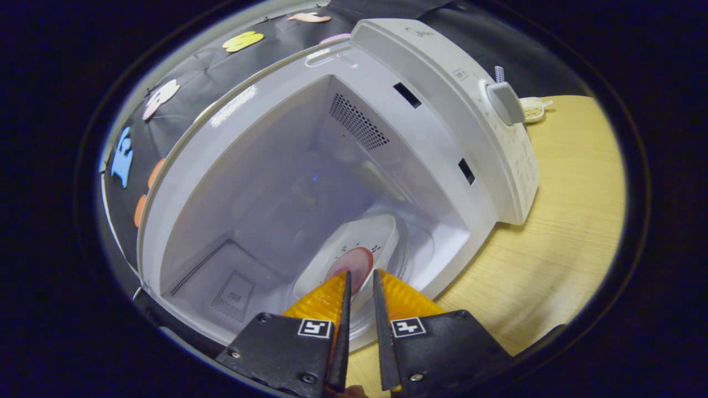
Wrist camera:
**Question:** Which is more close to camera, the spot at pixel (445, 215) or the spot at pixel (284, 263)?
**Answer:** the spot at pixel (445, 215)

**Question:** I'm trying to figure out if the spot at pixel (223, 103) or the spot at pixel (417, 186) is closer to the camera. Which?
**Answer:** the spot at pixel (223, 103)

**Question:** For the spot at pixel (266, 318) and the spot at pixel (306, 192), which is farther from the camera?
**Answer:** the spot at pixel (306, 192)

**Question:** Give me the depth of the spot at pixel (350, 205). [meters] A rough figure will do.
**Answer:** about 0.32m

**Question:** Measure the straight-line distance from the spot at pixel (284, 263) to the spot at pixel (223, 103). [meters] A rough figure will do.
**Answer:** about 0.33m

